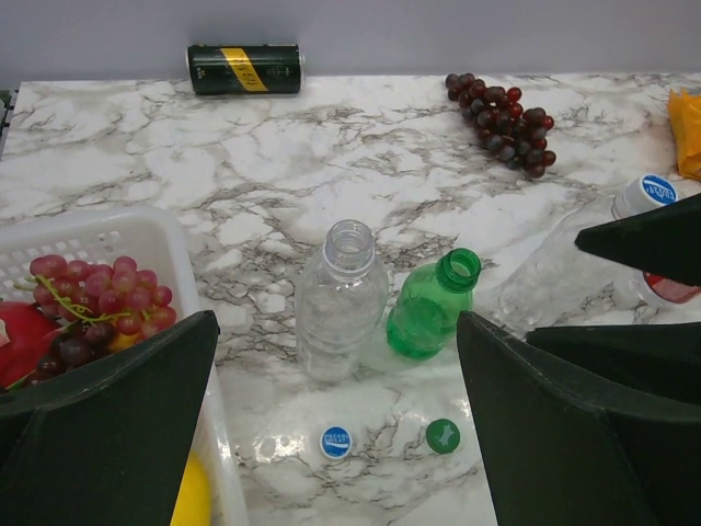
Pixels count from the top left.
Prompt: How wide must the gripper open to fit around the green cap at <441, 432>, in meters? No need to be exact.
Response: 0.03 meters

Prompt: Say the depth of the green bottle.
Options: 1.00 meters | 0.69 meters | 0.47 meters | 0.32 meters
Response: 0.32 meters

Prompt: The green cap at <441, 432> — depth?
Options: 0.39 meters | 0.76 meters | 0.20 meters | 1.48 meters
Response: 0.39 meters

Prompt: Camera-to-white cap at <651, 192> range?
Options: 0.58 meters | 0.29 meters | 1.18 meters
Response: 0.29 meters

